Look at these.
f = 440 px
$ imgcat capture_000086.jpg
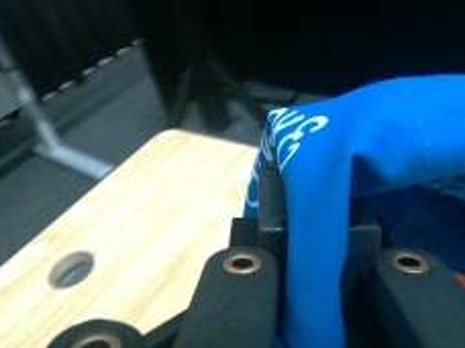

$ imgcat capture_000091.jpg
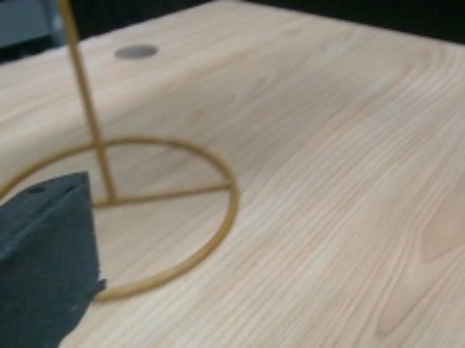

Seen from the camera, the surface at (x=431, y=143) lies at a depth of 33.4 centimeters.
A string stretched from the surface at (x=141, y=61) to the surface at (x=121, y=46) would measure 6.4 centimeters.
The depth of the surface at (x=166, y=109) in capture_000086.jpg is 165.1 centimeters.
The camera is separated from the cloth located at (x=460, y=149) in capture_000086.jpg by 7.9 centimeters.
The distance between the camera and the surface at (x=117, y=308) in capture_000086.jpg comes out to 42.6 centimeters.
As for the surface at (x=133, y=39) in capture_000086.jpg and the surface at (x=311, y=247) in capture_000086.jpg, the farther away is the surface at (x=133, y=39) in capture_000086.jpg.
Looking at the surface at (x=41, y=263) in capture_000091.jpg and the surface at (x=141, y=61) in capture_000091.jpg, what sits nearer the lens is the surface at (x=41, y=263) in capture_000091.jpg.
